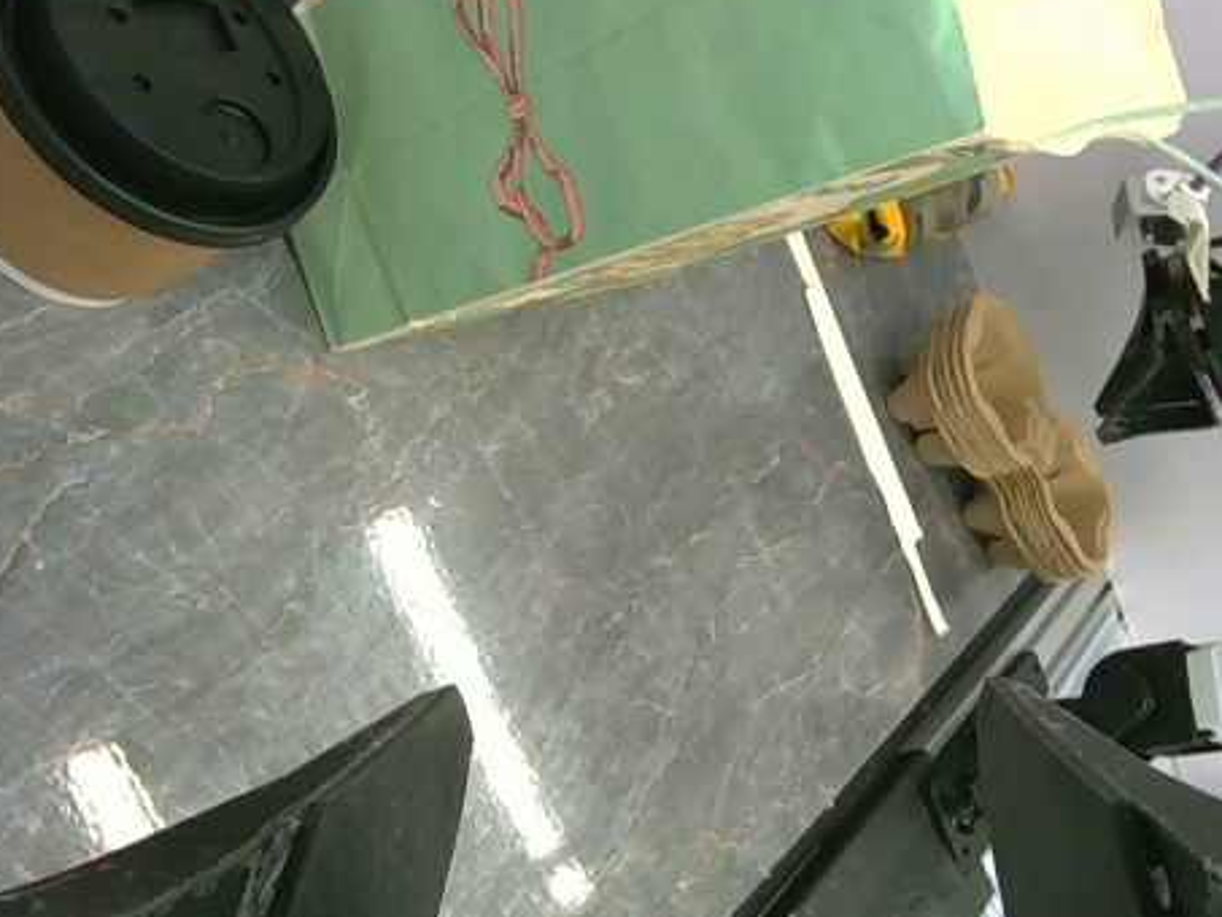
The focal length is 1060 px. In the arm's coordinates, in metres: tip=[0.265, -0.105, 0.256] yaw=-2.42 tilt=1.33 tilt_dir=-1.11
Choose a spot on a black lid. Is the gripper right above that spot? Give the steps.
Black lid: at (149, 57)
Going straight down, the gripper lands at: (115, 827)
Gap right in the image ≈ -0.057 m (measured parallel to the ground, though from here the point appears right of the landing spot)
Gap up in the image ≈ 0.177 m
Image right, in the arm's axes = (cos(yaw), sin(yaw)) = (cos(-2.42), sin(-2.42)) = (-0.751, -0.661)
Image up, in the arm's axes = (-sin(yaw), cos(yaw)) = (0.661, -0.751)
Move = gap right × image right + gap up × image up = -0.057 × (-0.751, -0.661) + 0.177 × (0.661, -0.751) = (0.160, -0.095) m
Goal = tip + move = (0.265, -0.105) + (0.160, -0.095) = (0.425, -0.200) m
Distance to move = √(0.160² + (-0.095)²) = 0.186 m
Lined up (within 0.02 m)? 0.186 ≥ 0.02, so no
